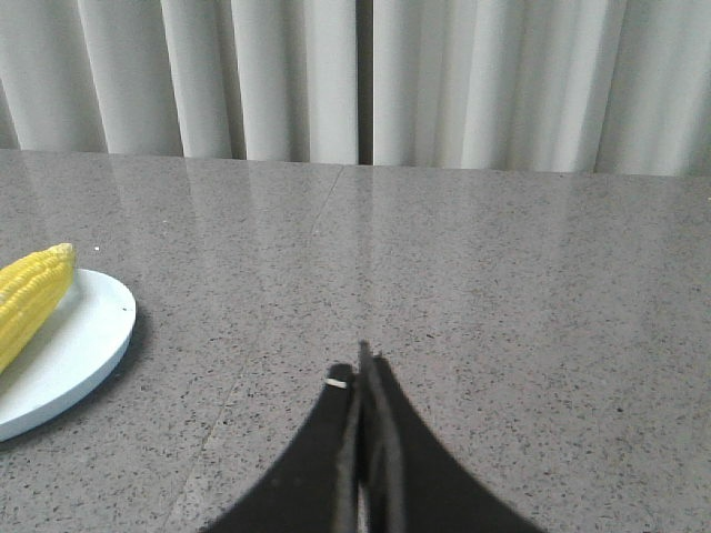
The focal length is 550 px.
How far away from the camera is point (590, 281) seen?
0.461m

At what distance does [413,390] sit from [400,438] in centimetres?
27.4

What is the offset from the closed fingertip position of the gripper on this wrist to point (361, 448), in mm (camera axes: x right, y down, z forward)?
(-1, 0, -25)

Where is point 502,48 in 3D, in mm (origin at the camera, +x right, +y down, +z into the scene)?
(177, -240, 645)

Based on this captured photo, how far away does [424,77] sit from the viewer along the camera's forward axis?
68.8 cm

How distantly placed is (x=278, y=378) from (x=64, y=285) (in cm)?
18.0

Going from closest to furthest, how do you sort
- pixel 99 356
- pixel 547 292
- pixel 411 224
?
pixel 99 356 → pixel 547 292 → pixel 411 224

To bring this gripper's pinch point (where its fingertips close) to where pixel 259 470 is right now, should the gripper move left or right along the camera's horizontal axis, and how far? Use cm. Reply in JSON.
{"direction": "left", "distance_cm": 5.3}

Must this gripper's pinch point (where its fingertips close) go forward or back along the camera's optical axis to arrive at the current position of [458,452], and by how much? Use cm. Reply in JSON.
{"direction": "forward", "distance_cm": 18.8}

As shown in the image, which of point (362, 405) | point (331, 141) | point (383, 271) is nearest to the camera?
point (362, 405)

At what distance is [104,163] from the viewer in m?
0.738

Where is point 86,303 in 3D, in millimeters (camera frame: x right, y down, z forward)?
(-206, 39, 428)

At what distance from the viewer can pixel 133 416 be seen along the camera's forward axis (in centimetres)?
33.1

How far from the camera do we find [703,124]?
0.651 m

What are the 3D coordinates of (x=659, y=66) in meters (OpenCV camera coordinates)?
(0.353, -0.215, 0.634)

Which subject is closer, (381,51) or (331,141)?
(381,51)

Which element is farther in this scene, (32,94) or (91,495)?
(32,94)

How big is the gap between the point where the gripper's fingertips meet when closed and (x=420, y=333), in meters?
0.287

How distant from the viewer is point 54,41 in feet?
2.407

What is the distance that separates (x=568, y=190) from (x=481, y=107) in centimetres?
14.6

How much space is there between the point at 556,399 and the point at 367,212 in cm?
30.5

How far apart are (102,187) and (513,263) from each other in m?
0.486

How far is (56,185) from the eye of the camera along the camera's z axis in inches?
26.19

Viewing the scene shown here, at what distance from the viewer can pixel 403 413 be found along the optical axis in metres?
0.090

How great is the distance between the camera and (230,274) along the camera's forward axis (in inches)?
18.76

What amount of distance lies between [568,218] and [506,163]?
17.4 centimetres

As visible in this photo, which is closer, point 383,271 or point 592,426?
point 592,426
